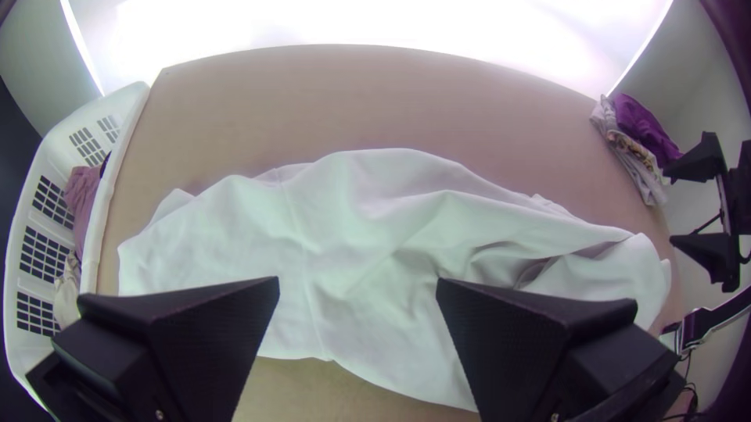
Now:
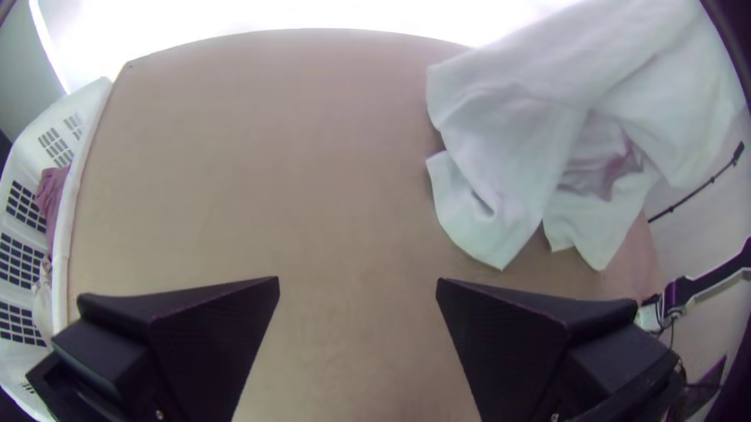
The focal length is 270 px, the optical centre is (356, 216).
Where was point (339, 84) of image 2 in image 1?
[382, 105]
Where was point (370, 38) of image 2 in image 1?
[411, 56]
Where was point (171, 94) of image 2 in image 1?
[211, 105]
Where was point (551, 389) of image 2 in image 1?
on the gripper
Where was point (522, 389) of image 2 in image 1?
on the gripper
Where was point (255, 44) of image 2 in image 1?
[296, 58]
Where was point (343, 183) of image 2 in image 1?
hidden
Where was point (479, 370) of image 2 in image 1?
on the gripper
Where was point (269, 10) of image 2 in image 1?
[309, 23]
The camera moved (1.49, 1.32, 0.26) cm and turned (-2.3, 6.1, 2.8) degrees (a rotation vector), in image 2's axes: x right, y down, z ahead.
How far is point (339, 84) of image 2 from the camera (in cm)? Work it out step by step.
In image 1: (382, 105)
Lens distortion: too large to triangulate
Depth by eye ≈ 32.9 cm
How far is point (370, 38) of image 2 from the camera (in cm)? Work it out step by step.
In image 1: (411, 56)
Lens distortion: too large to triangulate
Depth by eye ≈ 39.6 cm
